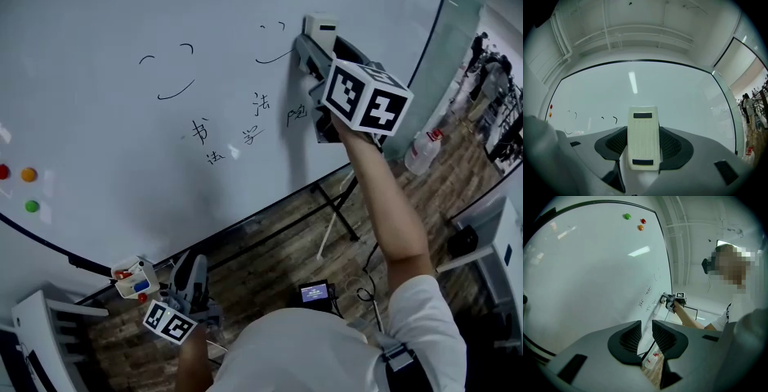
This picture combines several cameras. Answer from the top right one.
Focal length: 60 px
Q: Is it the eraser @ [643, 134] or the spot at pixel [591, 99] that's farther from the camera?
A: The more distant is the spot at pixel [591, 99].
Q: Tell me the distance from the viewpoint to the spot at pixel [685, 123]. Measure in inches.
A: Looks like 4.7 in.
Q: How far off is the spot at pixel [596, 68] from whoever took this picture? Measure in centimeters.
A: The spot at pixel [596, 68] sits about 21.4 cm away.
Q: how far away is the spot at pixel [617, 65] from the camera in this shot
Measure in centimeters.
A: That's 21.8 cm.
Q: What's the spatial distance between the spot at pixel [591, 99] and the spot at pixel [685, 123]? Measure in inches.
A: I'd say 10.6 in.
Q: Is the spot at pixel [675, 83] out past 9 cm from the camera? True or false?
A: True.
